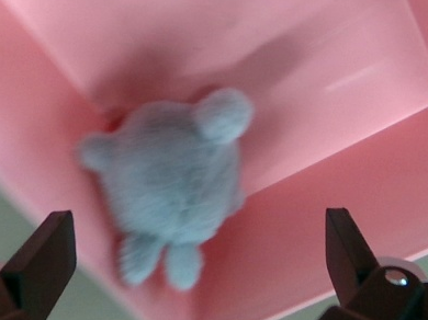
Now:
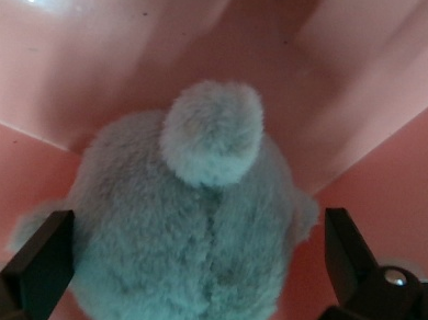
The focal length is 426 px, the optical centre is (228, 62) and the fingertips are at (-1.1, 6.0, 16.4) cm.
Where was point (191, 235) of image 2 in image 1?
[194, 164]
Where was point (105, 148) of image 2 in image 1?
[153, 110]
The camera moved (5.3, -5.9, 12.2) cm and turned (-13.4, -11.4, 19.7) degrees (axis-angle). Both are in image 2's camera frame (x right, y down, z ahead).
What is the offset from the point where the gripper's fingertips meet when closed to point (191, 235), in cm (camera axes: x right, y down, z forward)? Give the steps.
Match in image 1: (194, 164)
Lens distortion: small
Corrected for the turn = (194, 164) rotated by (13.4, 11.4, -19.7) degrees = (297, 56)
Parallax in y = 56 - 235 = -179 px
Pixels from centre = 56 - 62 = -6 px
Depth = (focal length · move down - pixels from centre · move ahead) / parallax = (426 · (-5.9) - (-6) · 12.2) / (-179) = (-2513.4 - (-73.2)) / (-179) = -2440.2 / (-179) = 13.6 cm
Right of the camera = (x - centre x) · depth / focal length = (191 - 228) · 13.6 / 426 = -1.2 cm
Down from the camera = (y - centre y) · depth / focal length = (235 - 62) · 13.6 / 426 = 5.5 cm
From the fingertips = (right, down, depth) - fingertips = (-1.2, 5.5, 13.6) - (-1.1, 6.0, 16.4) = (-0.1, -0.5, -2.8) cm
Between the fingers? maybe
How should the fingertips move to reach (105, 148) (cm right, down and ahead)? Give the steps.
Match in image 1: (153, 110)
Lens distortion: small
Corrected for the turn = (153, 110) rotated by (13.4, 11.4, -19.7) degrees = (241, 19)
Parallax in x = 241 - 105 = 136 px
Pixels from centre = 241 - 228 = 13 px
Depth = (focal length · move right - pixels from centre · move ahead) / parallax = (426 · 5.3 - 13 · 12.2) / 136 = (2257.8 - 158.6) / 136 = 2099.2 / 136 = 15.4 cm
Right of the camera = (x - centre x) · depth / focal length = (105 - 228) · 15.4 / 426 = -4.4 cm
Down from the camera = (y - centre y) · depth / focal length = (148 - 62) · 15.4 / 426 = 3.1 cm
From the fingertips = (right, down, depth) - fingertips = (-4.4, 3.1, 15.4) - (-1.1, 6.0, 16.4) = (-3.3, -2.9, -1.0) cm
Between the fingers? no
